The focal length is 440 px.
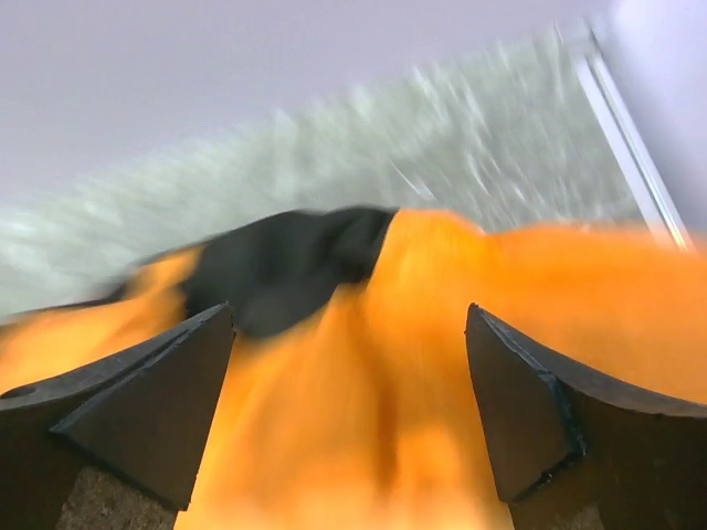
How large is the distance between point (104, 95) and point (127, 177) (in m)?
0.119

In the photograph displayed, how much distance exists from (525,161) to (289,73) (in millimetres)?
265

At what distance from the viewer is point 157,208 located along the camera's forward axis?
1.613ft

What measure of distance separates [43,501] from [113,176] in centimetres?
52.2

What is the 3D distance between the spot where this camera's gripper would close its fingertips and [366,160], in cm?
35.7

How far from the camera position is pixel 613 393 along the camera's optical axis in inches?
2.94

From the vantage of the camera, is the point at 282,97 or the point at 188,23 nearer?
the point at 188,23

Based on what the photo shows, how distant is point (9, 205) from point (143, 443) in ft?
1.879

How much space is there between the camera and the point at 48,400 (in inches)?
2.69

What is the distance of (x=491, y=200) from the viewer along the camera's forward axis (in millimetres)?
460

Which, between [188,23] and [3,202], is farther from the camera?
[3,202]

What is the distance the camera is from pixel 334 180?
1.574ft

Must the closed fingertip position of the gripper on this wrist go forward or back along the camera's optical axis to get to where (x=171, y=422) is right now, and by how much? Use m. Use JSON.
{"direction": "back", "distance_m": 0.046}

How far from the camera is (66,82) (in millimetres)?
378

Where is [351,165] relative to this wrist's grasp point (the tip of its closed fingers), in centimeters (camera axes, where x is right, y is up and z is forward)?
(-0.6, 12.7, 33.2)

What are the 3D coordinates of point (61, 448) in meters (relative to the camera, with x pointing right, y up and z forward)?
(-0.046, -0.029, 0.066)

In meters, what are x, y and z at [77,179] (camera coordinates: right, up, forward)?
(-0.335, 0.098, 0.506)

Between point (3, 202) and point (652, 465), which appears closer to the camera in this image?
point (652, 465)

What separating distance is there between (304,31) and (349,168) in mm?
143

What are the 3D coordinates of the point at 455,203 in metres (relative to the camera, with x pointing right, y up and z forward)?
(0.099, 0.063, 0.463)

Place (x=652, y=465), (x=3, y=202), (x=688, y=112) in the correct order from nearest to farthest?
(x=652, y=465), (x=688, y=112), (x=3, y=202)

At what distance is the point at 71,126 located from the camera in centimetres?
42.8

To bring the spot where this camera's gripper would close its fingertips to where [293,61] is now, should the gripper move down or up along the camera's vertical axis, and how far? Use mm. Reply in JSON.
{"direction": "up", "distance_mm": 219}

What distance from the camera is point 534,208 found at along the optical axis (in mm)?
455

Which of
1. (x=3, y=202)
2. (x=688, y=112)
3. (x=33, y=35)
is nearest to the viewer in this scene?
(x=33, y=35)

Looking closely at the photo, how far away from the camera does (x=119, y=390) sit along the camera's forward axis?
0.081 m

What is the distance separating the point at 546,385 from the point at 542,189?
0.418 metres
